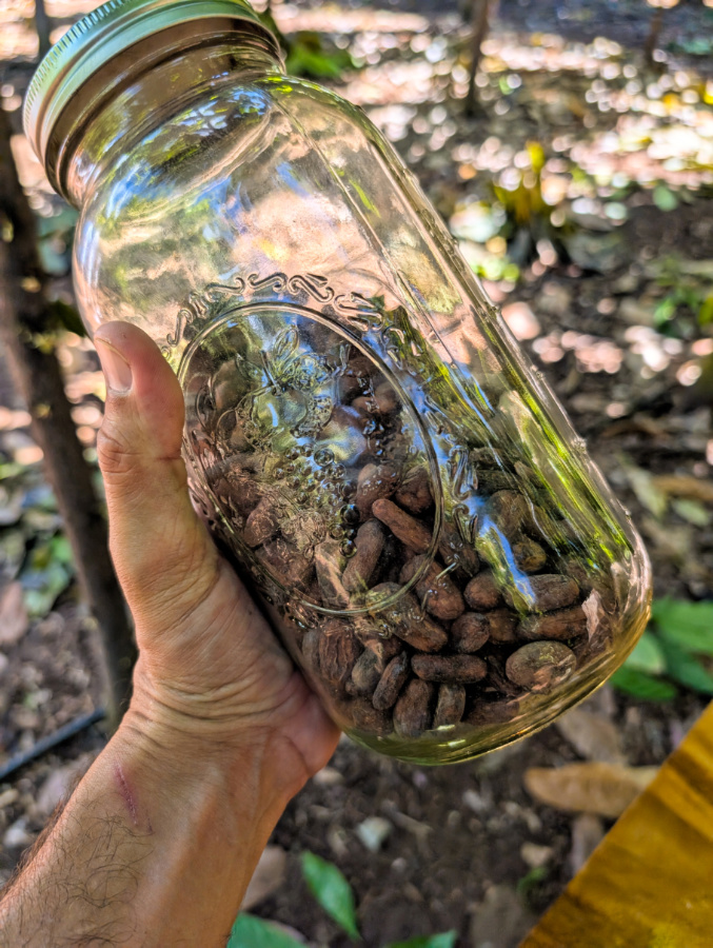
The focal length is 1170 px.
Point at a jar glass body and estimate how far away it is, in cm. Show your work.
Position in the image: (356, 411)
Edges: (151, 74), (546, 722)
Apparent size = √((546 − 151)² + (722 − 74)²) = 759 px
Actual size ≈ 21.7 cm
Distance from the camera = focal length × actual size / apparent size = 1170 × 21.7 / 759 = 33.5 cm
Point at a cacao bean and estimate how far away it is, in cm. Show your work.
Position in the image: (450, 668)
Edges: (411, 666), (487, 670)
Apparent size = √((487 − 411)² + (670 − 666)²) = 76 px
Actual size ≈ 2.1 cm
Distance from the camera = focal length × actual size / apparent size = 1170 × 2.1 / 76 = 32.3 cm
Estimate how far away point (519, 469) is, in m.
0.332
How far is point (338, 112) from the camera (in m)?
0.357
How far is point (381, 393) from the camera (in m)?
0.326
